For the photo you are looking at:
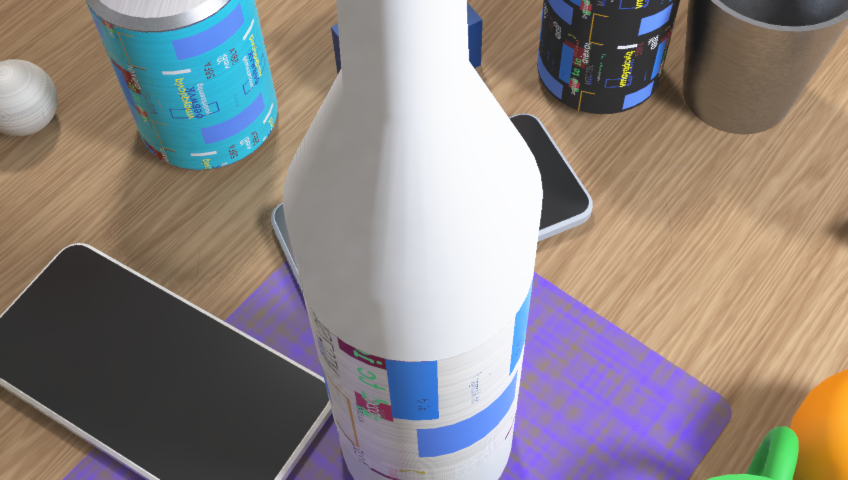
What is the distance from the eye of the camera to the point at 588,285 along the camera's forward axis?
502mm

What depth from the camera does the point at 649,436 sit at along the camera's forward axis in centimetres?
45.9

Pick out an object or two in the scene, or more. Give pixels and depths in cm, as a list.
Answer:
- ball (25, 98): 53.1 cm

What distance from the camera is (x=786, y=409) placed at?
46.5 cm

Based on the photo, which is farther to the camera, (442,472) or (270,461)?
(270,461)

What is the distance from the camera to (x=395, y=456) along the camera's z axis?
38.7cm

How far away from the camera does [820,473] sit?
1.312ft

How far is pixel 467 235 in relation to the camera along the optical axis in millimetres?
277

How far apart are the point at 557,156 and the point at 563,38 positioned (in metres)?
0.059

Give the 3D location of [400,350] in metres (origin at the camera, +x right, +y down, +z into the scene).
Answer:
(-0.007, 0.033, 0.310)

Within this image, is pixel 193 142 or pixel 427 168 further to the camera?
pixel 193 142

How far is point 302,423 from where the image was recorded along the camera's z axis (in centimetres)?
45.8

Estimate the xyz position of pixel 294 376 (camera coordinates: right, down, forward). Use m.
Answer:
(-0.058, 0.061, 0.470)

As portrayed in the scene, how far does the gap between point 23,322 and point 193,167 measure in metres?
0.113

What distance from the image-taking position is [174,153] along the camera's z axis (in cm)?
52.9

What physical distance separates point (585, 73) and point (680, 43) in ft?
0.287

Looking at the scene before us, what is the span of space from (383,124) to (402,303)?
5.5 centimetres

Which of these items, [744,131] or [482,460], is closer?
[482,460]
